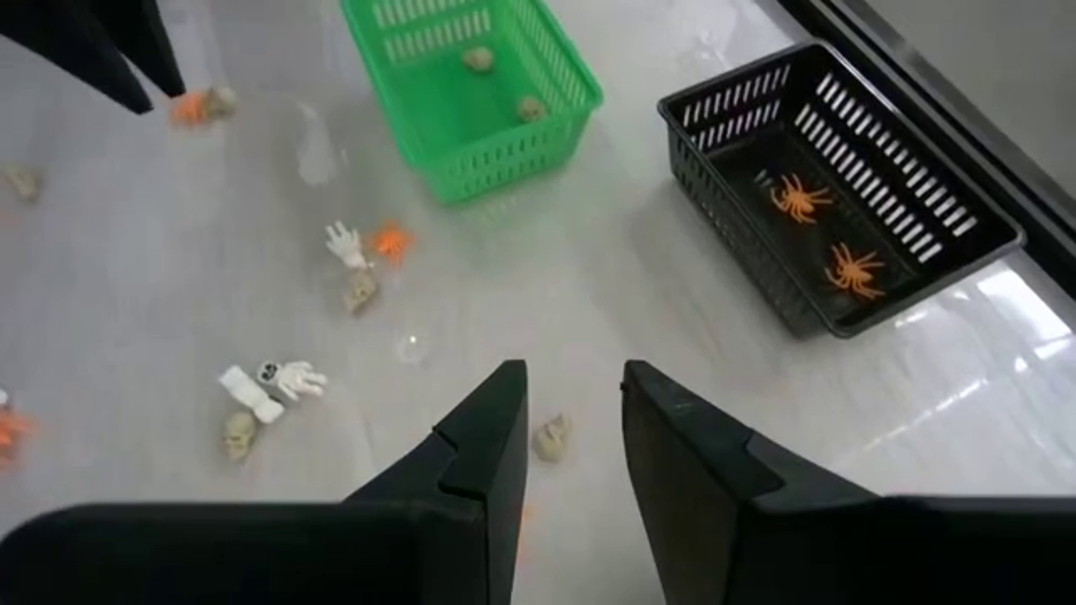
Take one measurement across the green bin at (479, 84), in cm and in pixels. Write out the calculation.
True size ≈ 11.3 cm
Edge pixels: (383, 110), (567, 35)
Apparent size = √((567 - 383)² + (110 - 35)²) = 199 px
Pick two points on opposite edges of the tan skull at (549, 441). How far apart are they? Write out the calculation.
True size ≈ 2.1 cm
Edge pixels: (546, 460), (553, 417)
Apparent size = √((553 - 546)² + (460 - 417)²) = 44 px
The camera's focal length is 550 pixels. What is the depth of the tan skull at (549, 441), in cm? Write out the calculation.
Depth = focal length × true size / apparent size = 550 × 2.1 / 44 = 26.2 cm
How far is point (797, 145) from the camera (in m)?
0.340
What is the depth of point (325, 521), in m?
0.034
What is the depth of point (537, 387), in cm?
28.5
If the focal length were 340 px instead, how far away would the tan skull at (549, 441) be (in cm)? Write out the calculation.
Depth = focal length × true size / apparent size = 340 × 2.1 / 44 = 16.2 cm
